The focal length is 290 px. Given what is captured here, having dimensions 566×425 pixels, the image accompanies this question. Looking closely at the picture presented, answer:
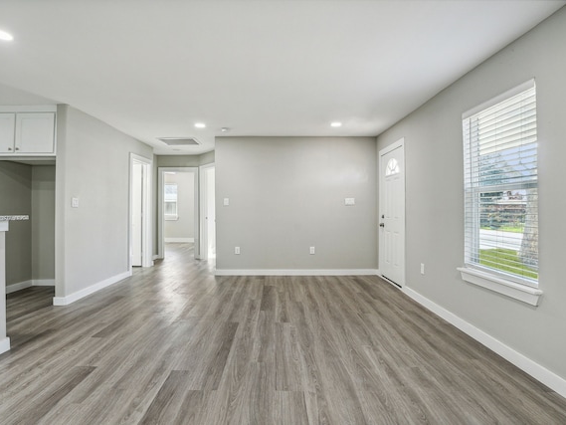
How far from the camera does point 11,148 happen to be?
342cm

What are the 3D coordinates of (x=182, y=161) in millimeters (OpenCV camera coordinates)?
(-2285, -1153, 6444)

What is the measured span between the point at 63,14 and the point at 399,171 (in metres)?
3.92

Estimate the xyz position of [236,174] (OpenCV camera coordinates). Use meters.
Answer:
(-0.80, -0.65, 4.88)

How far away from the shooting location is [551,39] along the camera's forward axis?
6.14 feet

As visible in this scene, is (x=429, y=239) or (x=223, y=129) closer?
(x=429, y=239)

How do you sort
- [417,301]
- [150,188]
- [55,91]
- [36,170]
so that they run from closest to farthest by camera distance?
[55,91] < [417,301] < [36,170] < [150,188]

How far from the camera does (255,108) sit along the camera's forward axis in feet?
11.6

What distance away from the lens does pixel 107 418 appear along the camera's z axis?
1500mm

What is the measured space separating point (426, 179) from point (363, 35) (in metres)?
1.93

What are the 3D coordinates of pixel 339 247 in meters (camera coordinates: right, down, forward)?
(0.97, 0.60, 4.93)

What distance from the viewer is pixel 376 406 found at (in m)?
1.63

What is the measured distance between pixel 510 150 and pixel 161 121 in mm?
3969

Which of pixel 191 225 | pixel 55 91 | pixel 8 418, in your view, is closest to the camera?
pixel 8 418

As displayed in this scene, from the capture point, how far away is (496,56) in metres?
2.31

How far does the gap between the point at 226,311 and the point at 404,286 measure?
7.94 feet

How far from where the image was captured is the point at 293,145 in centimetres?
492

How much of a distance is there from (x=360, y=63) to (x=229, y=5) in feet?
4.00

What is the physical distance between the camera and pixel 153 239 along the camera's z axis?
250 inches

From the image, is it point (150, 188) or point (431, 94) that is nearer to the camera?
point (431, 94)

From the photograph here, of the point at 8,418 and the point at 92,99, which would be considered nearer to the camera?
the point at 8,418

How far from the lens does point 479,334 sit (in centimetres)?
247

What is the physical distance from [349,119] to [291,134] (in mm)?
1117
